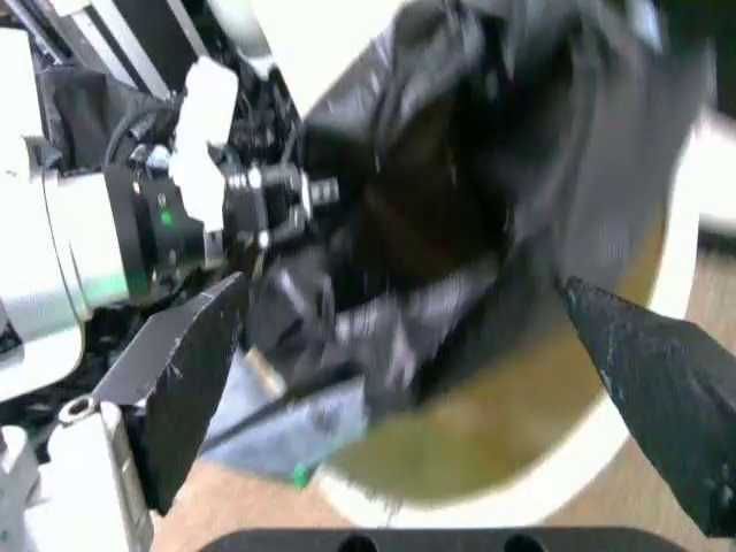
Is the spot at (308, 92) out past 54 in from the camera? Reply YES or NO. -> NO.
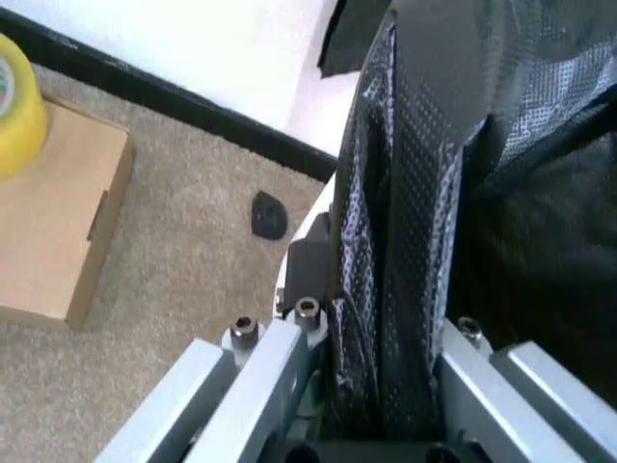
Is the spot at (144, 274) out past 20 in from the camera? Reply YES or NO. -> NO.
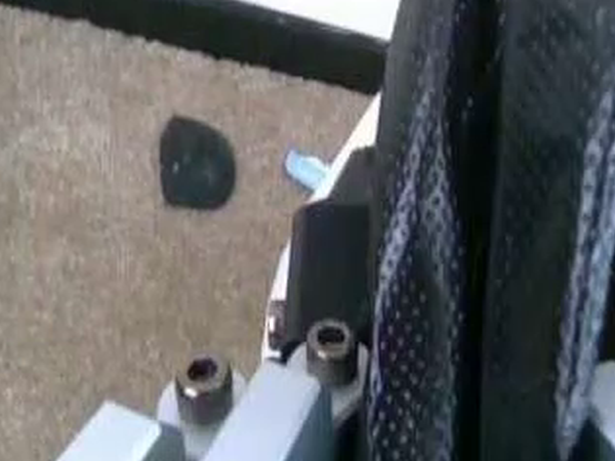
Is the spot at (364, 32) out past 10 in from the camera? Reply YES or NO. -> YES.
